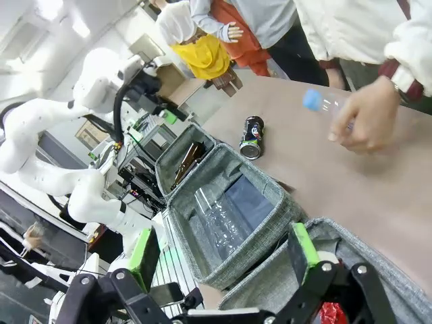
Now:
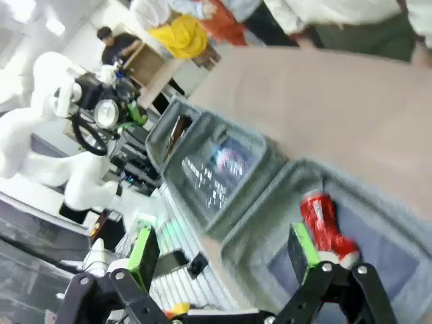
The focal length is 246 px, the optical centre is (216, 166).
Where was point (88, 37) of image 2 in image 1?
[113, 43]
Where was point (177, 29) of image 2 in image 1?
[200, 48]
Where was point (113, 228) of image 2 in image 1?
[111, 239]
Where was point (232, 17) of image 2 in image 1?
[257, 43]
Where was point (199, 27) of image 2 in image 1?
[222, 49]
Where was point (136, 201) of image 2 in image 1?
[137, 223]
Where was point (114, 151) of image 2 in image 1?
[123, 163]
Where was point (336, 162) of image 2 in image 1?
[354, 221]
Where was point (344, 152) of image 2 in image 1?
[364, 211]
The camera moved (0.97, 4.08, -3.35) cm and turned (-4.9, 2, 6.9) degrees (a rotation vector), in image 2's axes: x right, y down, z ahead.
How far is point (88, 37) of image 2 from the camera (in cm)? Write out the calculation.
In image 1: (113, 43)
Lens distortion: too large to triangulate
Depth by eye ~ 396.6 cm
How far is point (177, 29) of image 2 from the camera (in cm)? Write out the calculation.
In image 1: (200, 48)
Lens distortion: too large to triangulate
Depth by eye ~ 214.8 cm
